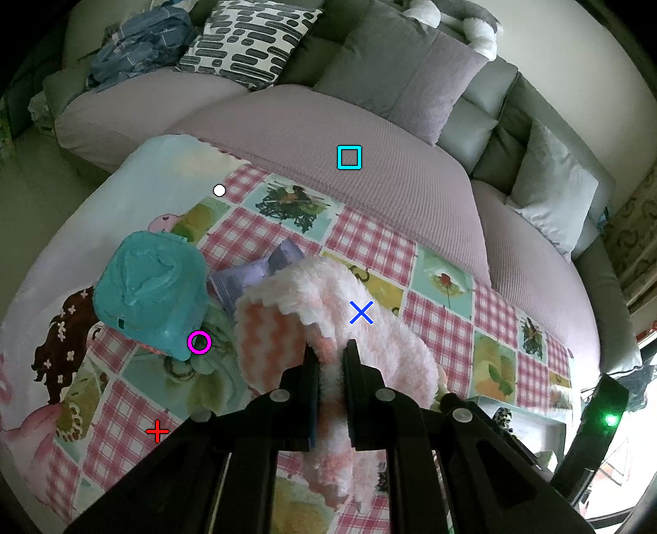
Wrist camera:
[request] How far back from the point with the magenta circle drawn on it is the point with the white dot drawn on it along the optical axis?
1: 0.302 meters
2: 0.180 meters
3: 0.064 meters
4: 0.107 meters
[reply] 4
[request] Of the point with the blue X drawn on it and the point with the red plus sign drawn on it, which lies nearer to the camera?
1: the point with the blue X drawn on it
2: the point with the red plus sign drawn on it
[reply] 1
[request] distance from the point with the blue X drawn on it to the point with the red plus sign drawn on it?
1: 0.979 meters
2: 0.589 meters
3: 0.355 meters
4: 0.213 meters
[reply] 4
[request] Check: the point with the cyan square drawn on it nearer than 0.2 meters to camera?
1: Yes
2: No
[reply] 2
